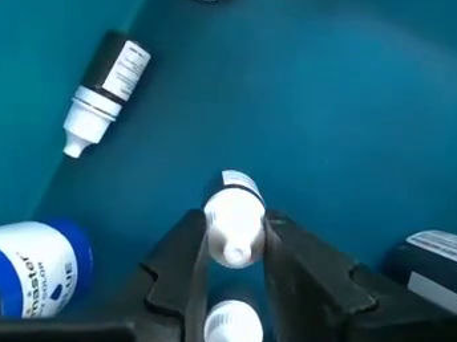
Query: What width must the gripper clear to close on the small white-capped bottle at 120,60 (cm)?
Result: 1.7
Query: What is the distance between the camera and the bin (cm)?
Result: 16.4
Query: Give the true size of the small white-capped bottle at 120,60 along its longest axis. I need it in cm.
Result: 4.8
Query: Farther one, the small white-capped bottle at 120,60 or the white cap at 233,322?
Result: small white-capped bottle
